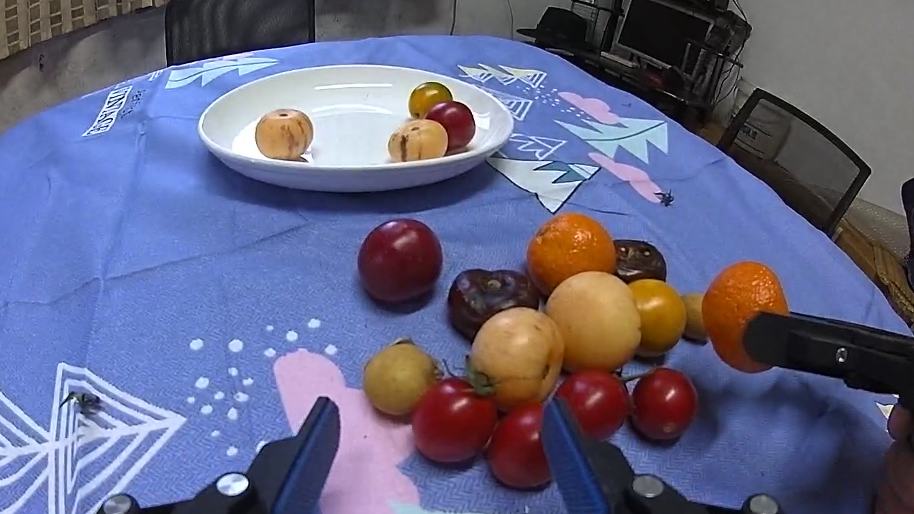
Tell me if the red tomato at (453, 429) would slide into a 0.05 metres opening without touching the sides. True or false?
True
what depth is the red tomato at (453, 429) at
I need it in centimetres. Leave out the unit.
13.2
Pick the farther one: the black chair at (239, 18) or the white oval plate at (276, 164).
black chair
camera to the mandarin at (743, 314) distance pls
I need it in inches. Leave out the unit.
5.0
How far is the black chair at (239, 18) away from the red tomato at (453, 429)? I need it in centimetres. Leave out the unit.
120.6
